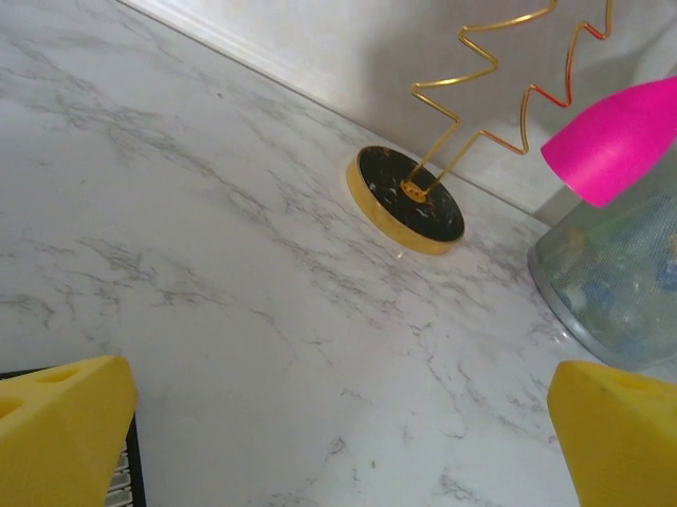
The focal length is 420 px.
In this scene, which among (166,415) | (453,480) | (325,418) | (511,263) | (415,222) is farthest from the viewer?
(511,263)

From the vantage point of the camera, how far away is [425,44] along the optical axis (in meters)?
0.50

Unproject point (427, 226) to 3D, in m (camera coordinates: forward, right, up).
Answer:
(0.446, 0.098, 0.027)

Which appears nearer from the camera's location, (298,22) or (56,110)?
(56,110)

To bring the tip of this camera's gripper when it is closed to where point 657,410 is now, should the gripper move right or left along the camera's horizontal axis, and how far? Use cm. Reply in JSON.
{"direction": "right", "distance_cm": 5.3}

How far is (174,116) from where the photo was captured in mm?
373

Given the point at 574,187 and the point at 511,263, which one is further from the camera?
the point at 511,263

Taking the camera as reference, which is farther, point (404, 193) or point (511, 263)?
point (511, 263)

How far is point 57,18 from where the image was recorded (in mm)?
374

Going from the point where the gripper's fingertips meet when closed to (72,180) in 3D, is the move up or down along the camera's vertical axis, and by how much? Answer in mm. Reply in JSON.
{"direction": "up", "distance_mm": 78}

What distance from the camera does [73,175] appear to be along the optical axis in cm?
27.8

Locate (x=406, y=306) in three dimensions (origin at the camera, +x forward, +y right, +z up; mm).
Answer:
(375, 63, -50)

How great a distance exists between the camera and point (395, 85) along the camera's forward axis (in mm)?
538

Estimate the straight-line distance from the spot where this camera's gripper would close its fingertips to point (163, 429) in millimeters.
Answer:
159

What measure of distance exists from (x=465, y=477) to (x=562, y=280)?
316 millimetres

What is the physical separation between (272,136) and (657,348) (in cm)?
49.9

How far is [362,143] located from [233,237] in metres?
0.28

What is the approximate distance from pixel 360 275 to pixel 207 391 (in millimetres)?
174

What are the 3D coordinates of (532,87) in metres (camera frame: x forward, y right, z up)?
(0.398, 0.190, 0.160)

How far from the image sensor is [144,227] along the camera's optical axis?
0.925 feet

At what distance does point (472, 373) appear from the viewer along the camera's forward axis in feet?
1.20

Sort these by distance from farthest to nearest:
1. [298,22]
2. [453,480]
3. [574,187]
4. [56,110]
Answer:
1. [298,22]
2. [574,187]
3. [56,110]
4. [453,480]

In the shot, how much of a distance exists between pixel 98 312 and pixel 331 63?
0.41m

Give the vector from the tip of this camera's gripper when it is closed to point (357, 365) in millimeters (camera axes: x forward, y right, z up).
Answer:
(208, 14, -54)

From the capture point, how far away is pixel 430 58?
514mm

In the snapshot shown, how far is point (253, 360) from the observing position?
0.859 feet

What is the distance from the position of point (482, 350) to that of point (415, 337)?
0.08m
